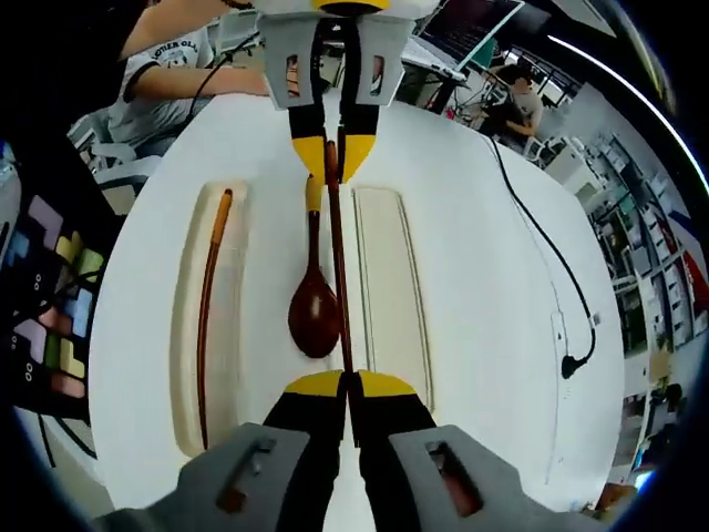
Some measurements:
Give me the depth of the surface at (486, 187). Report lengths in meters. Its depth is about 0.328 m.
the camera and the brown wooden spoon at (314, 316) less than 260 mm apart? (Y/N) Y
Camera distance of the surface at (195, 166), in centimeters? Roughly 21.8 cm.
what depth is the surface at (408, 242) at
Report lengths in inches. 9.2 in.
